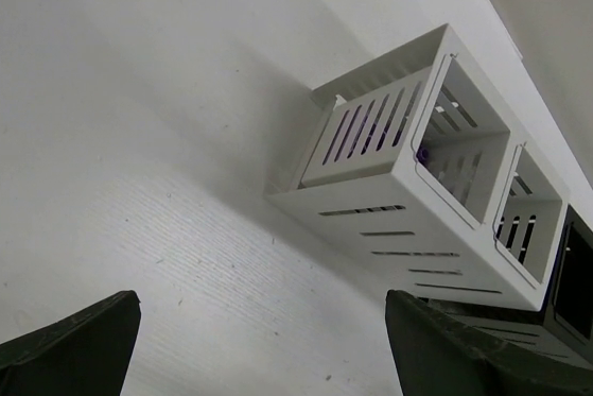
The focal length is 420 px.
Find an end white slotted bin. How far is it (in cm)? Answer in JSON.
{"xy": [461, 226], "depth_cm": 25.2}
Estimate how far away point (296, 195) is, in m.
0.30
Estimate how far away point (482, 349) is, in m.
0.09
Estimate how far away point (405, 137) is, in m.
0.22
